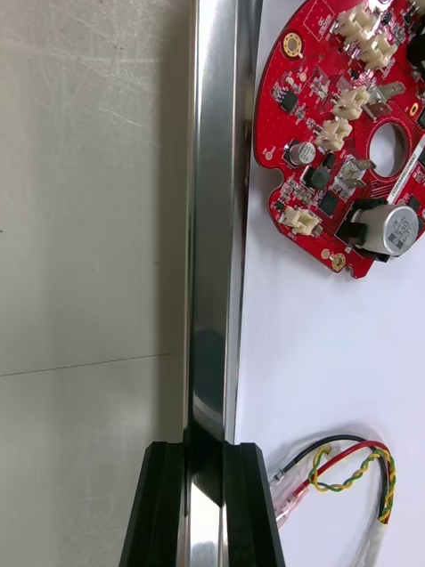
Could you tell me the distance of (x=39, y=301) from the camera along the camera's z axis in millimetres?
104

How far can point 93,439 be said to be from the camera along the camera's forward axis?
11.6 centimetres

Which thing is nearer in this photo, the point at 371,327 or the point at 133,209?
the point at 133,209

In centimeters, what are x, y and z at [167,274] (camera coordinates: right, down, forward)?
(-1.5, -0.3, 11.6)

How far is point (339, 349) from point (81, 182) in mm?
112

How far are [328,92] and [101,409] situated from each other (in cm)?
12.6

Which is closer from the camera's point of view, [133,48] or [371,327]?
[133,48]

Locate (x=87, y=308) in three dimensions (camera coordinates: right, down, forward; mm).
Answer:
(-39, 8, 109)

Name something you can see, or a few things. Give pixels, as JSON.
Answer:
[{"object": "board", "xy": [347, 132]}]

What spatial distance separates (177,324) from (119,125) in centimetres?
6.5

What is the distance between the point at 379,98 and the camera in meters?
0.115

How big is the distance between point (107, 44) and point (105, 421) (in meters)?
0.117

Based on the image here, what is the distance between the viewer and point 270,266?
0.126 m

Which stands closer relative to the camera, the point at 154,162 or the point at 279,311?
the point at 154,162

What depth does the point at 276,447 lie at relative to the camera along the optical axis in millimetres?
141

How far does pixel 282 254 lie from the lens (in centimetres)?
12.7

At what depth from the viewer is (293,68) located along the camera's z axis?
10.6 cm

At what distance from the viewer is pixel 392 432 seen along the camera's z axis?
156 millimetres
